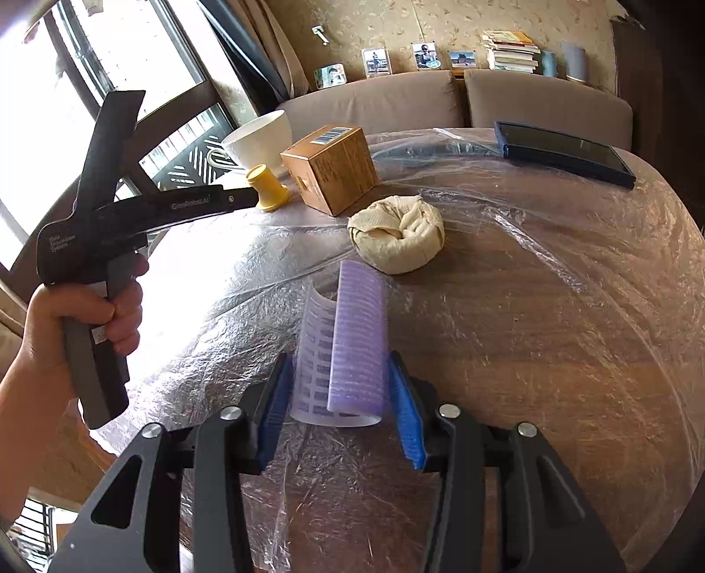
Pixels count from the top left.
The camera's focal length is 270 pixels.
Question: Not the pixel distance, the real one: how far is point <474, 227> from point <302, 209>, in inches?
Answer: roughly 5.8 inches

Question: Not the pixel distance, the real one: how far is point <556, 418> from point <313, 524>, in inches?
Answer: roughly 4.7 inches

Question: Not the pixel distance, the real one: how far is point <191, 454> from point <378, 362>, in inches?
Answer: roughly 3.1 inches

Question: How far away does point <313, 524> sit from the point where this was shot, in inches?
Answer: roughly 3.6 inches

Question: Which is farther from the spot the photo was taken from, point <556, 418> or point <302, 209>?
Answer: point <302, 209>

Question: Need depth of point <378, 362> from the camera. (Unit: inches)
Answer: roughly 4.3 inches

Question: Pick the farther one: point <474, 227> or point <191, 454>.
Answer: point <474, 227>

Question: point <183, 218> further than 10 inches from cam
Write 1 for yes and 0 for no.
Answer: 0

